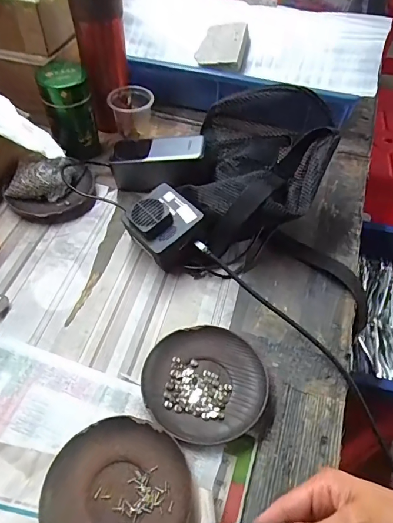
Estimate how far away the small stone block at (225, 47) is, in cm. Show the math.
Opposite edges: (195, 52), (246, 52)
True span ≈ 8.0 cm
Span in the image = 246 - 195 = 51 px
Focal length ≈ 400 px
Depth = focal length · true span / span in the image = 400 · 8.0 / 51 = 62.7 cm
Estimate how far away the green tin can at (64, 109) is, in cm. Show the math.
Opposite edges: (56, 60), (81, 160)
True span ≈ 14.6 cm
Span in the image = √((81 - 56)² + (160 - 60)²) = 103 px
Depth = focal length · true span / span in the image = 400 · 14.6 / 103 = 56.7 cm
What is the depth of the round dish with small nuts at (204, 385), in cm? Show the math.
Opposite edges: (140, 385), (268, 385)
True span ≈ 12.5 cm
Span in the image = 268 - 140 = 128 px
Depth = focal length · true span / span in the image = 400 · 12.5 / 128 = 39.1 cm
